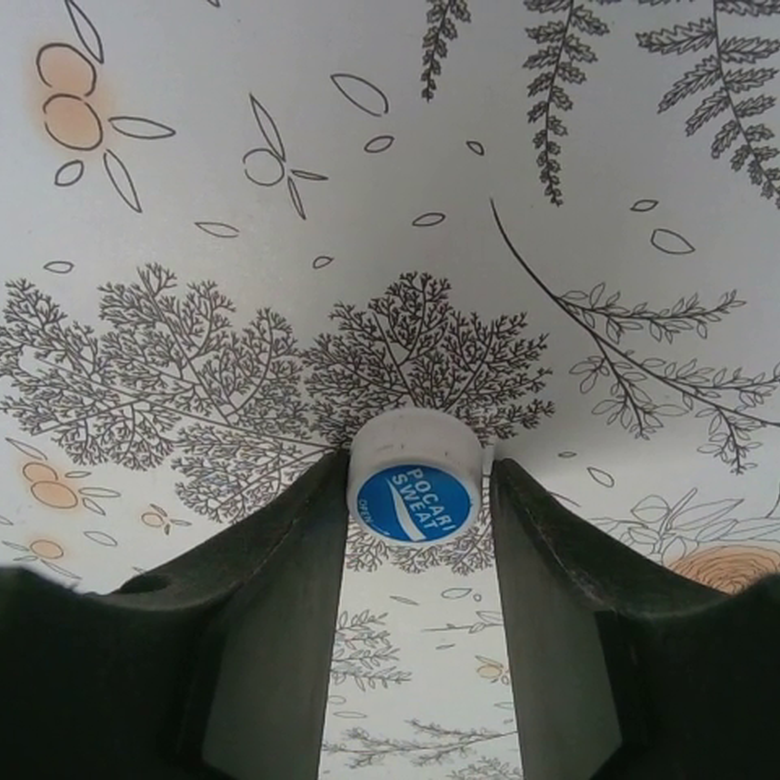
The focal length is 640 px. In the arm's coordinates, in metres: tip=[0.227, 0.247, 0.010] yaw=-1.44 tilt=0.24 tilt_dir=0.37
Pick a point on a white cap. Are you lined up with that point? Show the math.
White cap: at (415, 493)
Spot straight below the gripper: (418, 469)
Gap right in the picture ≈ 0.001 m
Gap up in the picture ≈ 0.006 m, ignoring height (the point only appears below the landing spot because of the viewpoint)
Picture right, in the arm's axes = (cos(yaw), sin(yaw)) = (cos(-1.44), sin(-1.44)) = (0.130, -0.991)
Picture up, in the arm's axes = (-sin(yaw), cos(yaw)) = (0.991, 0.130)
Move = gap right · picture right + gap up · picture up = 0.001 · (0.130, -0.991) + 0.006 · (0.991, 0.130) = (0.006, 0.000) m
New position = tip + move = (0.227, 0.247) + (0.006, 0.000) = (0.233, 0.247) m
Length of the move = √(0.006² + 0.000²) = 0.006 m
Lined up (within 0.02 m)? 0.006 < 0.02, so yes
